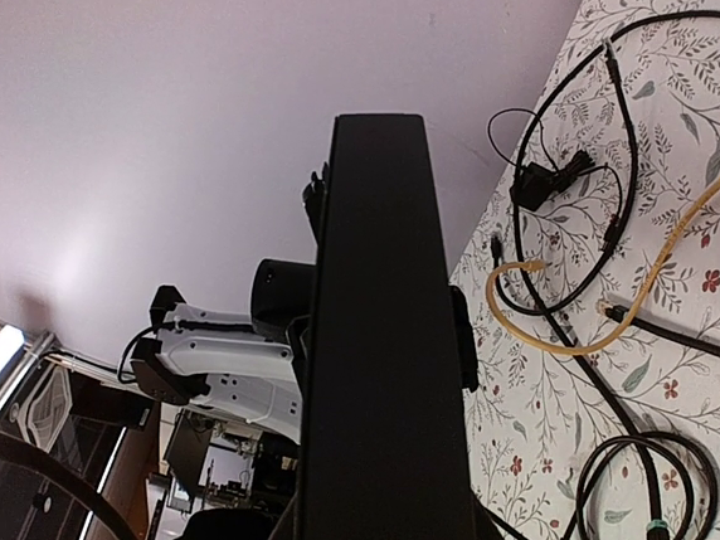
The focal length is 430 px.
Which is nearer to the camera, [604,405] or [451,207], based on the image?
[604,405]

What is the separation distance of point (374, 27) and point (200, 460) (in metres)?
1.106

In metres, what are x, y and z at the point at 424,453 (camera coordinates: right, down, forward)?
(0.010, 0.028, 0.061)

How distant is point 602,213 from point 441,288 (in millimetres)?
355

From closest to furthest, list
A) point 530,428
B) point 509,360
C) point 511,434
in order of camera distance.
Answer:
point 530,428 < point 511,434 < point 509,360

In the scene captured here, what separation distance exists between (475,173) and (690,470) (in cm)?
54.3

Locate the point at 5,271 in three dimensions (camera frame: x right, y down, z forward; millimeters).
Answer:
(-757, 1, 702)

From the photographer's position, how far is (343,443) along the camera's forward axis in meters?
0.063

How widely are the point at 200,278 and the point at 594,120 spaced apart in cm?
65.8

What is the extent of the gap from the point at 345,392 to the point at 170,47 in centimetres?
64.7

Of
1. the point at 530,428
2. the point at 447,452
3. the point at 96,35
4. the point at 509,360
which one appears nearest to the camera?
the point at 447,452

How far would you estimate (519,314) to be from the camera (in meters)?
0.453

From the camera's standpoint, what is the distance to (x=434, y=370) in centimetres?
7.0

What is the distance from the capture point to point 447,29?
54.6cm

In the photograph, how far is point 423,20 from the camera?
1.770 ft

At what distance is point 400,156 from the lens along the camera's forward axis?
107mm

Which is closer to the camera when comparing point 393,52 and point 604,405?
point 604,405

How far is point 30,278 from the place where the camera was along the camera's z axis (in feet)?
2.347

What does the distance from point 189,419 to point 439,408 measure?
1132mm

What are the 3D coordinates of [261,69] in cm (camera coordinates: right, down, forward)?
(-14.5, -28.9, 56.6)

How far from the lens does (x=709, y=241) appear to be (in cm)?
23.1

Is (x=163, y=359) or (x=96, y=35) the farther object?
(x=96, y=35)

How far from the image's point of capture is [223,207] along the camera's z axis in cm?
66.8
